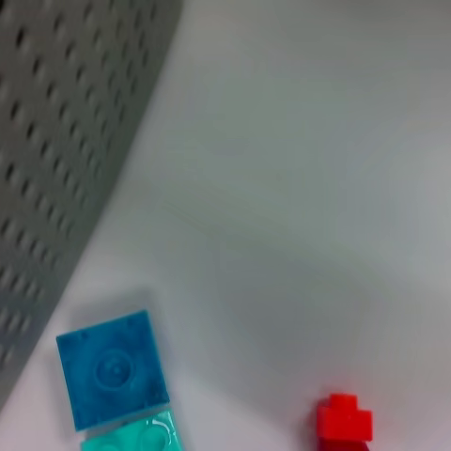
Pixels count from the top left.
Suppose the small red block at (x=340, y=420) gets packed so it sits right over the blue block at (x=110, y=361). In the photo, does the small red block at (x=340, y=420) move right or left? left
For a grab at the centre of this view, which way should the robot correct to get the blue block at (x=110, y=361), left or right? left
